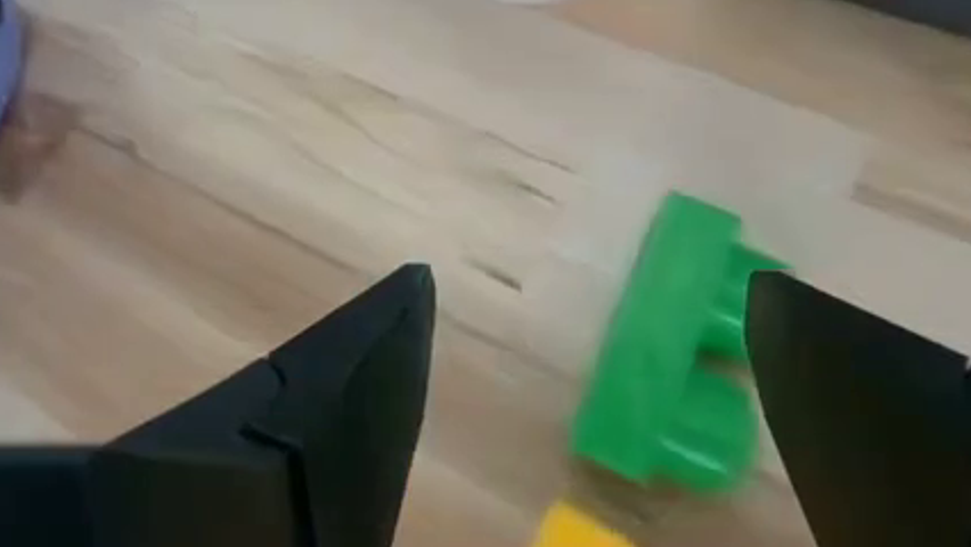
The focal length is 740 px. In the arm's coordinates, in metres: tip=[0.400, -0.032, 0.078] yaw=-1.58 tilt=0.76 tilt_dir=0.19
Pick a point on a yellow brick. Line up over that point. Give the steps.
Yellow brick: at (577, 543)
Spot straight below the gripper: (618, 354)
Gap right in the image: about -0.010 m
Gap up in the image: about -0.038 m
Image right, in the arm's axes = (cos(yaw), sin(yaw)) = (cos(-1.58), sin(-1.58)) = (-0.009, -1.000)
Image up, in the arm's axes = (-sin(yaw), cos(yaw)) = (1.000, -0.009)
Move = gap right * image right + gap up * image up = -0.010 * (-0.009, -1.000) + (-0.038) * (1.000, -0.009) = (-0.038, 0.010) m
New position = tip + move = (0.400, -0.032) + (-0.038, 0.010) = (0.362, -0.022) m
Length of the move = sqrt((-0.038)^2 + 0.010^2) = 0.039 m
Already lined up (within 0.02 m)? 0.039 >= 0.02, so no
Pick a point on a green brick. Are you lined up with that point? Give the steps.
Green brick: at (671, 338)
Spot straight below the gripper: (618, 354)
Gap right in the image: about 0.012 m
Gap up in the image: about 0.003 m
Image right, in the arm's axes = (cos(yaw), sin(yaw)) = (cos(-1.58), sin(-1.58)) = (-0.009, -1.000)
Image up, in the arm's axes = (-sin(yaw), cos(yaw)) = (1.000, -0.009)
Move = gap right * image right + gap up * image up = 0.012 * (-0.009, -1.000) + 0.003 * (1.000, -0.009) = (0.003, -0.012) m
New position = tip + move = (0.400, -0.032) + (0.003, -0.012) = (0.403, -0.044) m
Length of the move = sqrt(0.003^2 + (-0.012)^2) = 0.012 m
Lined up (within 0.02 m)? 0.012 < 0.02, so yes
